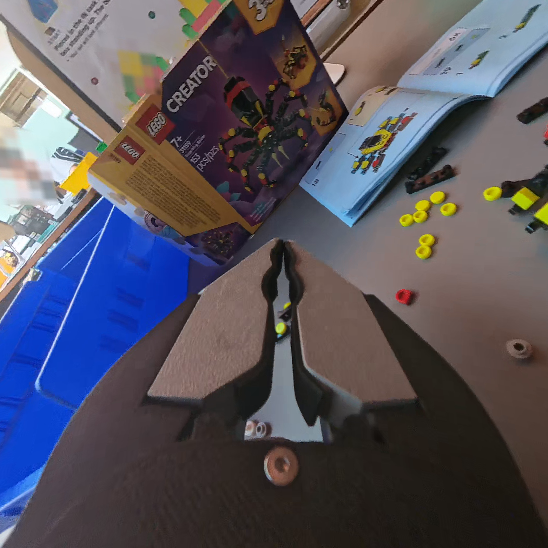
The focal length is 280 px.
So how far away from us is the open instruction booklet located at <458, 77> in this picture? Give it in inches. About 8.2 inches
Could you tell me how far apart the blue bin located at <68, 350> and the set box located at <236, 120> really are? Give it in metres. About 0.205 metres
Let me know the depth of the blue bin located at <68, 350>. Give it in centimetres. About 17.3 centimetres
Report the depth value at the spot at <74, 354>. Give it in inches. About 6.9 inches
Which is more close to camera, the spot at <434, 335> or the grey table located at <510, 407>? The grey table located at <510, 407>
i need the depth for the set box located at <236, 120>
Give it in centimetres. About 23.6 centimetres
